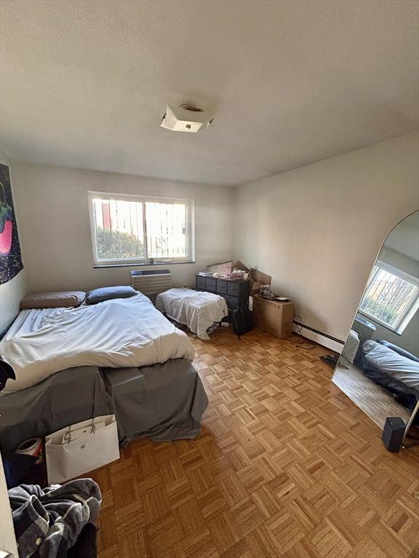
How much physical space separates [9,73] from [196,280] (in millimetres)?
3280

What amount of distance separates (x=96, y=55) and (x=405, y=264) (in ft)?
8.76

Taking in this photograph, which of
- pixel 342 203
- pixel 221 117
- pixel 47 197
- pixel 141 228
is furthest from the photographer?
pixel 141 228

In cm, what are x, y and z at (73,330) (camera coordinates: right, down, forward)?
(-121, 46, 200)

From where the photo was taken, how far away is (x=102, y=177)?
3371mm

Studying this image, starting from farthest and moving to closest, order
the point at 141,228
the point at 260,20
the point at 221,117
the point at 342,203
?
1. the point at 141,228
2. the point at 342,203
3. the point at 221,117
4. the point at 260,20

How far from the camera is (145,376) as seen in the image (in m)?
1.59

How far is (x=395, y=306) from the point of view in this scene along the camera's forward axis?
2.06 meters

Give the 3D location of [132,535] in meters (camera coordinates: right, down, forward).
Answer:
(-0.38, 1.26, 1.10)

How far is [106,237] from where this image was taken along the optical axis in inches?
143

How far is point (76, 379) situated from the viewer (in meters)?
1.40

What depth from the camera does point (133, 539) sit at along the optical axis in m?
1.09

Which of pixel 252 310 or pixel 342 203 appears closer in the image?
pixel 342 203

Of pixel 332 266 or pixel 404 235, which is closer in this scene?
pixel 404 235

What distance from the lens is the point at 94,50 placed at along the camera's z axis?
1.13 metres

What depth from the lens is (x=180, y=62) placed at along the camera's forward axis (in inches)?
46.9

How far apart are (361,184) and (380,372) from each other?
6.23 feet

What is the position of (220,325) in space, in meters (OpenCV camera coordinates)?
(0.17, 0.73, 3.56)

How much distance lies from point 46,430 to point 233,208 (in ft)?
13.7

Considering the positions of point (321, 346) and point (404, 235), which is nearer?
point (404, 235)

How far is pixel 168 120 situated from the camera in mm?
1632

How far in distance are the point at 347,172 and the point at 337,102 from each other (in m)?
1.21

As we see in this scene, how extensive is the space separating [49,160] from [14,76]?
6.12 ft
